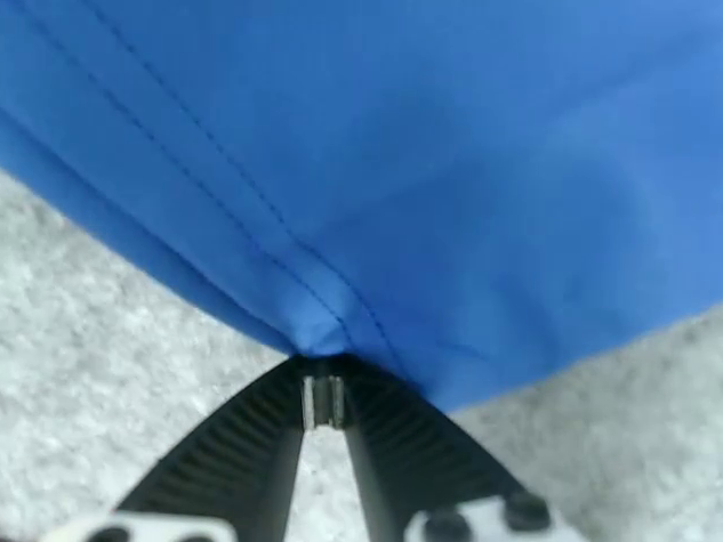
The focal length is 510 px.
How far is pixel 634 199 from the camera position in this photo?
10.4 cm

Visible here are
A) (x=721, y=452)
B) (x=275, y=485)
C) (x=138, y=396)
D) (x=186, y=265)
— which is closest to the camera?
(x=275, y=485)

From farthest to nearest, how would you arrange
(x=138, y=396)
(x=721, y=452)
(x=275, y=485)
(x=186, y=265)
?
(x=721, y=452) > (x=138, y=396) > (x=186, y=265) > (x=275, y=485)

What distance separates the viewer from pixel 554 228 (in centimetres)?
10.7

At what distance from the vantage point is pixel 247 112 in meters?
0.10

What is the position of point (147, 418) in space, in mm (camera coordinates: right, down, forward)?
(-56, 39, 135)

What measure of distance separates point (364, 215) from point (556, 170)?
0.04 meters

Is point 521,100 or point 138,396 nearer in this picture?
point 521,100

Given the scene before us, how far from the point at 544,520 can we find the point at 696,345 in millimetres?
92

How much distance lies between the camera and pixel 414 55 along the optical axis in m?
0.09

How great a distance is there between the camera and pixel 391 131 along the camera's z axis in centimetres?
9.8

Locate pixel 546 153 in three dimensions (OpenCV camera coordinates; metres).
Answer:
(0.036, -0.023, 0.100)

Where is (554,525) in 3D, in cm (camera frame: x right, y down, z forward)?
(2.7, 3.6, 7.3)

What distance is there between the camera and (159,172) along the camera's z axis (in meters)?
0.10

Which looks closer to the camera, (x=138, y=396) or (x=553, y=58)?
(x=553, y=58)

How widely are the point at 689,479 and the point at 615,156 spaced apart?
0.13m

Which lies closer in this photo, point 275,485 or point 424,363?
point 275,485

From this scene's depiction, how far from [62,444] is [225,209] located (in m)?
0.09

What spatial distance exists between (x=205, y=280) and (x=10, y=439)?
0.08 metres

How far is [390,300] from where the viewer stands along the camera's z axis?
0.376 feet

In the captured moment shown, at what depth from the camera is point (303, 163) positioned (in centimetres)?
10.0

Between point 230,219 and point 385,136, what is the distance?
35 millimetres

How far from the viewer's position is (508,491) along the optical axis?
82 mm
